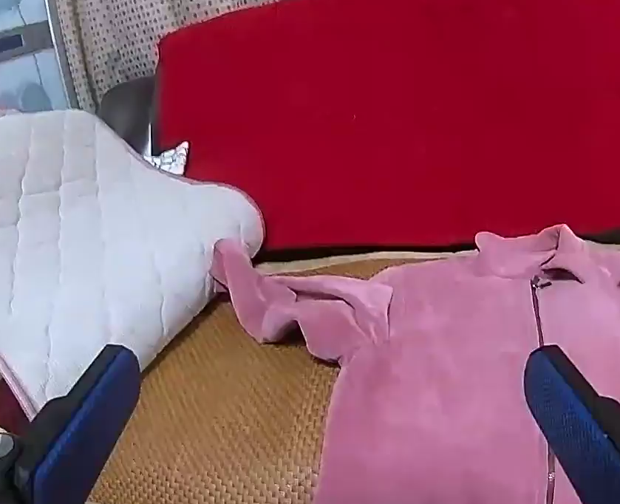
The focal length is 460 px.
Can you measure the surface at <120, 11> to the surface at <284, 80>? No need to be exact.
676 mm.
How far from the camera would you say the surface at <120, 11> is? No need to be exact.
1119 mm.
From where the camera stands, is the surface at <486, 75> or the surface at <159, 7> closer?
The surface at <486, 75>.
Taking 210 mm as the threshold, is the surface at <358, 384> beyond it from the camera? Reply YES or NO.
YES.
Depth estimate for the surface at <284, 80>, please. No need to be exact.
866 mm.
The surface at <222, 491> and the surface at <459, 261>: how much farther off is the second one? No need to be exact.
214 mm.
